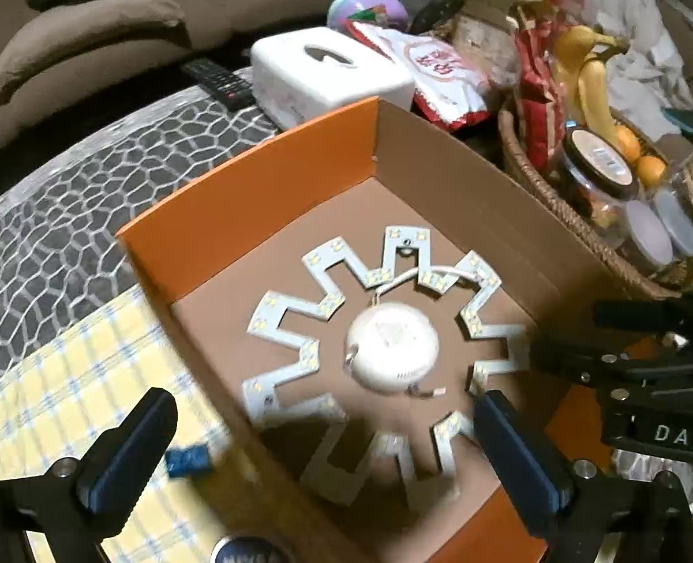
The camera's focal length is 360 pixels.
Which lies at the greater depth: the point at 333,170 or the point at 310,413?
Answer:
point at 333,170
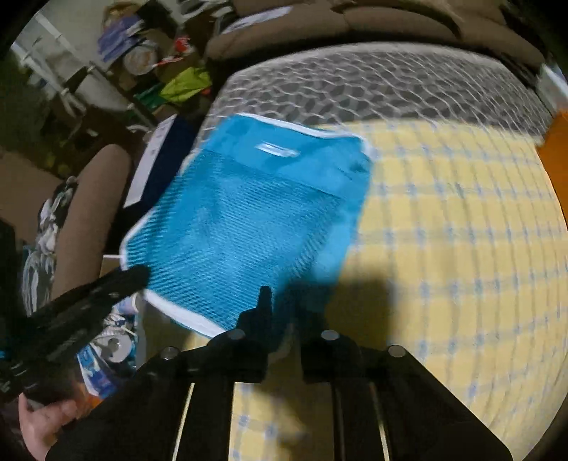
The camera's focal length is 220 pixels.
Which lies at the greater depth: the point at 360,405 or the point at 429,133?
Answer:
point at 429,133
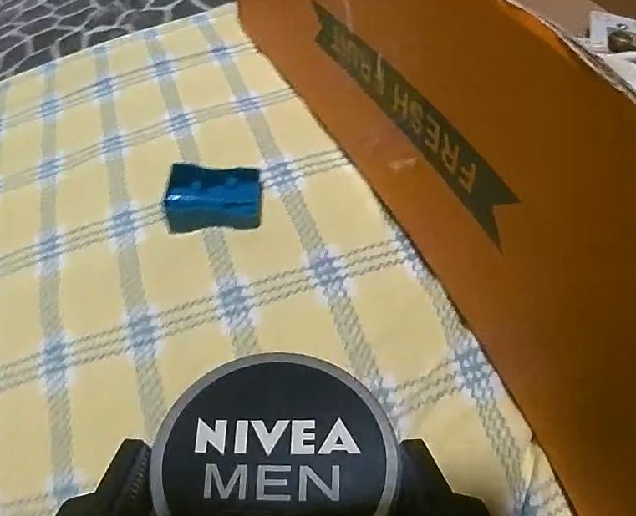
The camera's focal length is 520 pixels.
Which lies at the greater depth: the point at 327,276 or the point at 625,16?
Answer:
point at 625,16
